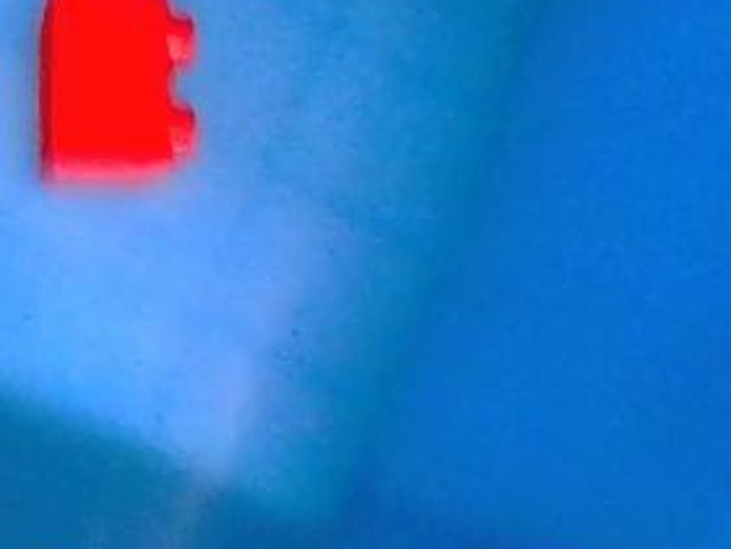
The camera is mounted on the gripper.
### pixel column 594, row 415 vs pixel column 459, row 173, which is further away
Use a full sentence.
Of the pair pixel column 594, row 415 and pixel column 459, row 173, the one farther out is pixel column 459, row 173.

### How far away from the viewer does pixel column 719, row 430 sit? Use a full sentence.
From where the picture was taken, pixel column 719, row 430 is about 12.8 cm away.

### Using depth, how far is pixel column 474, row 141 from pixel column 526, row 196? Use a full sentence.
The straight-line distance between pixel column 474, row 141 and pixel column 526, row 196 is 2.7 cm.

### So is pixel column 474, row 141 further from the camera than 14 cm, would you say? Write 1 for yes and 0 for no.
1

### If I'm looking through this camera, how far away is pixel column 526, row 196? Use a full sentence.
Along the camera's viewing axis, pixel column 526, row 196 is 19.9 cm out.

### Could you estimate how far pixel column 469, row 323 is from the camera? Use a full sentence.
The distance from the camera to pixel column 469, row 323 is 19.9 cm.

